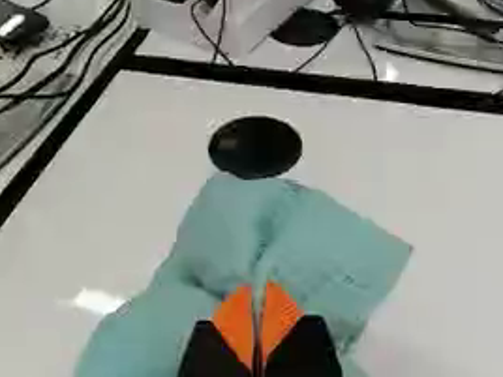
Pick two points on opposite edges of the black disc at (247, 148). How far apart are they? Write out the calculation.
Physical size ~ 8.7 cm
Endpoints: (207, 148), (301, 148)
Size in pixels = 301 - 207 = 94 px
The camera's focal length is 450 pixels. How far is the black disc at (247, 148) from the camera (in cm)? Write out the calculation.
Depth = focal length * physical size / size in pixels = 450 * 8.7 / 94 = 41.6 cm
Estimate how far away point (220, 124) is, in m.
0.440
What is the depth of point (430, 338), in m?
0.296
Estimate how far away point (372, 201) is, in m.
0.371
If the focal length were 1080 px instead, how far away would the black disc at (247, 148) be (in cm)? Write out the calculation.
Depth = focal length * physical size / size in pixels = 1080 * 8.7 / 94 = 100.0 cm
